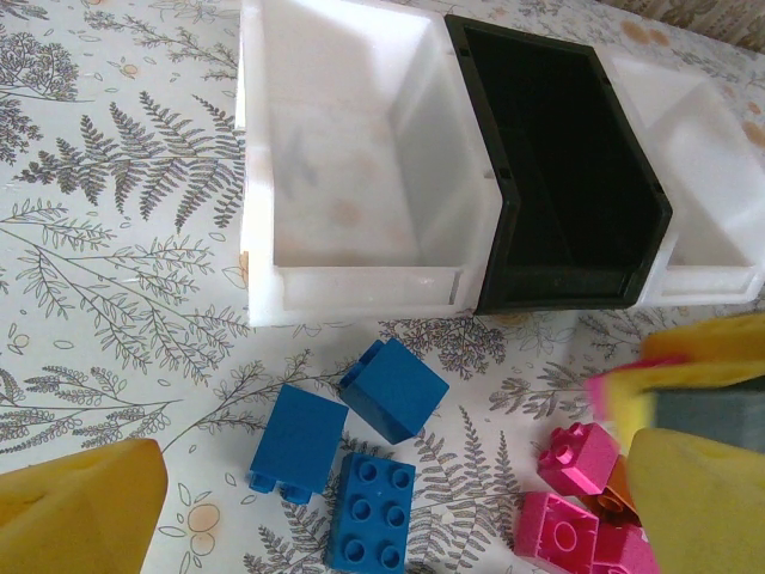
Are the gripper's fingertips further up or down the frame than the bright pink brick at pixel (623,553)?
Up.

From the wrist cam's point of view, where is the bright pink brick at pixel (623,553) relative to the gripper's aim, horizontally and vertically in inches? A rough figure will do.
Right by 4 inches / down by 6 inches.

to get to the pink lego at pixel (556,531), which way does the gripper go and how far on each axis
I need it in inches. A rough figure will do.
Right by 3 inches / down by 6 inches / forward by 3 inches.

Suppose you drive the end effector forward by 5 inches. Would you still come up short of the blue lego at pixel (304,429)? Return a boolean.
False

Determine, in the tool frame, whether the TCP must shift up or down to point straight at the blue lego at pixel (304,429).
Down.

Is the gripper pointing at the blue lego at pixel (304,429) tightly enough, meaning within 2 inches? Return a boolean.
False

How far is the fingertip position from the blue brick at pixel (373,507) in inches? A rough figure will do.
5 inches.

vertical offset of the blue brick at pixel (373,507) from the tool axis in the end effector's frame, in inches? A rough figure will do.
Down by 4 inches.

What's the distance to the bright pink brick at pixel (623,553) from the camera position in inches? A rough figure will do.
9 inches.

